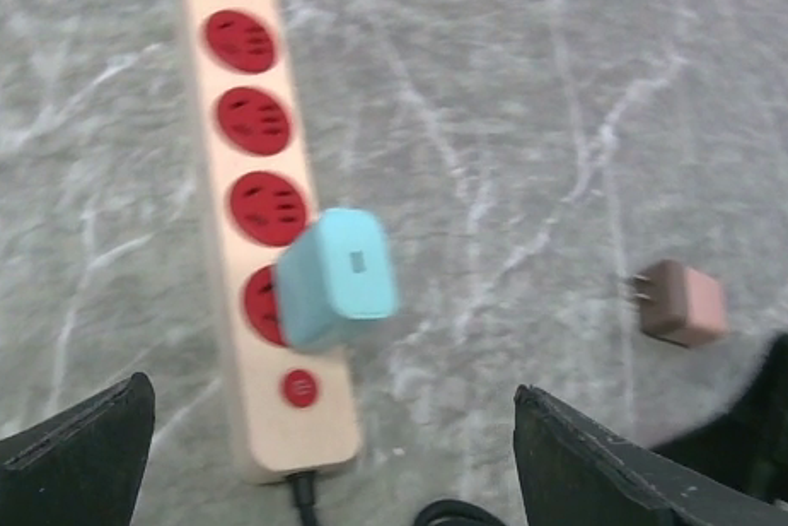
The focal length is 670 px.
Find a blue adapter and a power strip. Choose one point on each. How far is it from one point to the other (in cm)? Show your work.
Blue adapter: at (338, 280), depth ≈ 23.4 cm
Power strip: at (260, 204), depth ≈ 28.5 cm
Difference in the image plane ≈ 5.0 cm
Depth difference = 28.5 - 23.4 = 5.1 cm
Total distance = sqrt(difference in the image plane^2 + depth difference^2) = sqrt(5.0^2 + 5.1^2) = 7.1 cm
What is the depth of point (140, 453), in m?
0.143
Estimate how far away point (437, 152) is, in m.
0.381
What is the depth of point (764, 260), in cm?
47.6
